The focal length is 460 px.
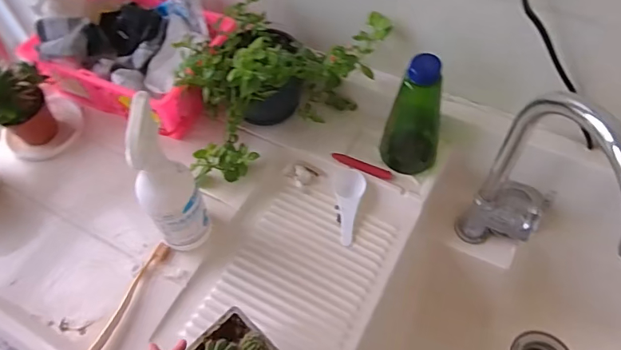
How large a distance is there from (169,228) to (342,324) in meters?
0.254

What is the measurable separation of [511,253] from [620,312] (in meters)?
0.225

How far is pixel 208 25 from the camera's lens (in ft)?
2.510

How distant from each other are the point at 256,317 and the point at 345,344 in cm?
11.9

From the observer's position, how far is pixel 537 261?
31.74 inches

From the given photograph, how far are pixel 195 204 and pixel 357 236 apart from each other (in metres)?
0.238

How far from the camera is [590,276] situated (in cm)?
77.5

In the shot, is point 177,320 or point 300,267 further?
point 300,267

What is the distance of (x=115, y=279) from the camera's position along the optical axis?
63.7 cm

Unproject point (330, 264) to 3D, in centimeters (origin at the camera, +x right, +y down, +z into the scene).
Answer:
(2.8, 12.8, 65.1)

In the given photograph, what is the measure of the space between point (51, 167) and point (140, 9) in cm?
32.2

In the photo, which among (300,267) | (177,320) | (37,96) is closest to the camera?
(177,320)

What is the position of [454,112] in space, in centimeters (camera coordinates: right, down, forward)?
(23.1, -10.0, 73.3)

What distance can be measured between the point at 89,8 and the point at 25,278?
58.1 cm

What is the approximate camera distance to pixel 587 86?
0.581m

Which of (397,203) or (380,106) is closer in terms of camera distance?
(397,203)

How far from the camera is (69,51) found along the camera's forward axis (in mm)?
716

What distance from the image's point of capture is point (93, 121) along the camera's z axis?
786 millimetres

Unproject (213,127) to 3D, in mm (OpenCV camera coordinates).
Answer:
(-172, -84, 812)

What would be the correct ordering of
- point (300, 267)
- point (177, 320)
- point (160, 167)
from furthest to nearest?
point (300, 267), point (177, 320), point (160, 167)

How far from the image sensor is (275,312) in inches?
23.99

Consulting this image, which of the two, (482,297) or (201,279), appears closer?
(201,279)

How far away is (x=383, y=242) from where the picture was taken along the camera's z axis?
665 millimetres
